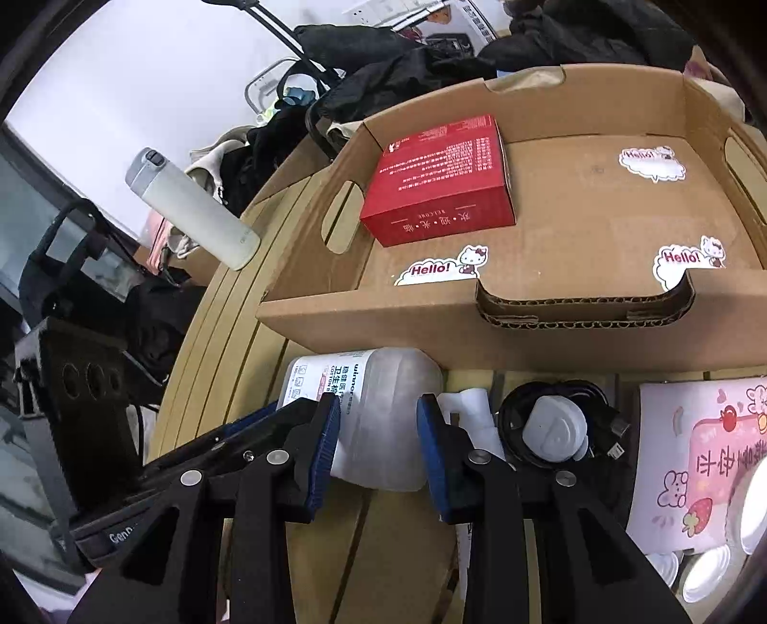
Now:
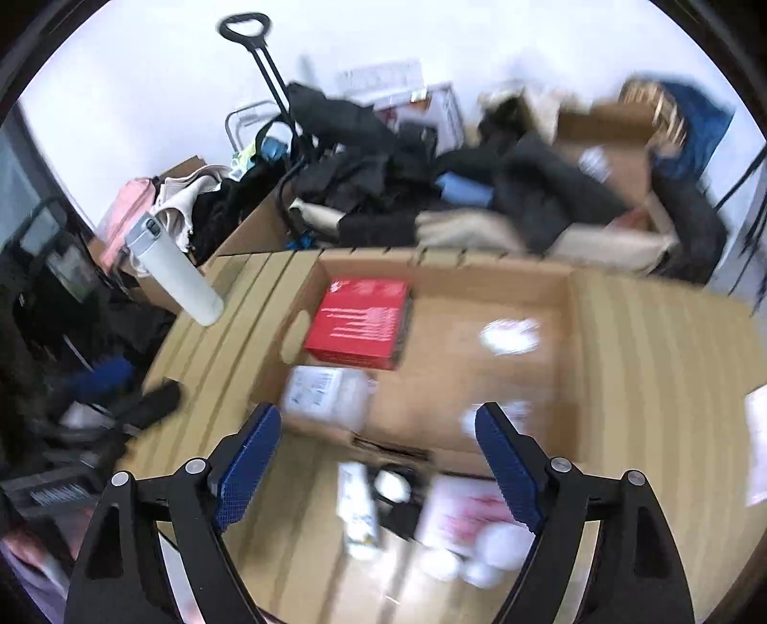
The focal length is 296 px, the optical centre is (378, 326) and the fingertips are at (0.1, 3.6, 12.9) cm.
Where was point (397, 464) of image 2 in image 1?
[555, 378]
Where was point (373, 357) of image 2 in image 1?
[474, 196]
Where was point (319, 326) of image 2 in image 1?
[379, 189]
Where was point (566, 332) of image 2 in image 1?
[708, 158]
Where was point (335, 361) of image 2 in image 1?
[413, 232]
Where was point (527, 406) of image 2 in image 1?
[715, 245]
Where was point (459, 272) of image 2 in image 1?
[559, 90]
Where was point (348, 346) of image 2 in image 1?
[430, 193]
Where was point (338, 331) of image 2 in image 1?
[409, 182]
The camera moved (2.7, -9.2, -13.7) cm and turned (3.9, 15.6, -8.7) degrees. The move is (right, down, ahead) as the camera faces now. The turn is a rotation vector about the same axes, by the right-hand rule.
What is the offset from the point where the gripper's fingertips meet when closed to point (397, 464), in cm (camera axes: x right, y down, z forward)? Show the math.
Match in image 1: (555, 378)
Lens distortion: too large to triangulate
Depth by eye: about 26.1 cm
Right of the camera: about 1.8 cm
Down from the camera: about 13.2 cm
From the fingertips = (right, down, depth) - fingertips = (1.8, 13.2, 26.1) - (0.1, 3.6, 12.9) = (1.7, 9.6, 13.2) cm
Between the fingers? no
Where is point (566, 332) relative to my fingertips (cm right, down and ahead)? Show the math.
Match in image 1: (708, 158)
Lens distortion: too large to triangulate
Depth by eye: about 27.3 cm
Right of the camera: about 20.3 cm
Down from the camera: about 0.7 cm
From the fingertips = (right, down, depth) - fingertips = (20.3, 0.7, 27.3) - (0.1, 3.6, 12.9) = (20.2, -2.9, 14.4) cm
Between the fingers? no
